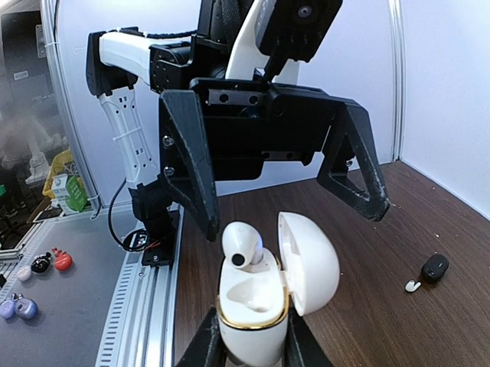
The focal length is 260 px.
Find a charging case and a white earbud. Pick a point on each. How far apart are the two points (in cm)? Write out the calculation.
Charging case: pixel (253, 302), depth ~ 7.5 cm
White earbud: pixel (242, 240), depth ~ 9.2 cm
Difference across the image ~ 1.7 cm
Depth difference = 9.2 - 7.5 = 1.7 cm
Straight-line distance = sqrt(difference across the image**2 + depth difference**2) = sqrt(1.7**2 + 1.7**2) = 2.4 cm
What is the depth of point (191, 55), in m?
0.230
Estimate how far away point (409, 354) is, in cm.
24.8
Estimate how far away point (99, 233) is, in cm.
60.8
